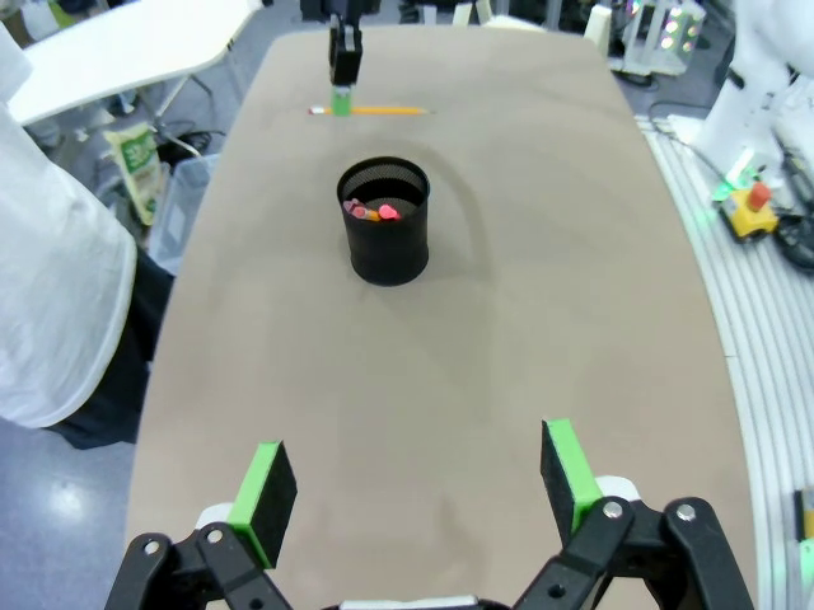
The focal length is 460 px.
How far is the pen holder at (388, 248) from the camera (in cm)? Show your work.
Physical size ~ 12.4 cm
Opposite edges: (383, 158), (383, 285)
Size in pixels = 285 - 158 = 127 px
Distance = focal length * physical size / size in pixels = 460 * 12.4 / 127 = 44.9 cm
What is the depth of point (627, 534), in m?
0.090
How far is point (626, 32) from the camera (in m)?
1.985
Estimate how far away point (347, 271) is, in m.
0.473
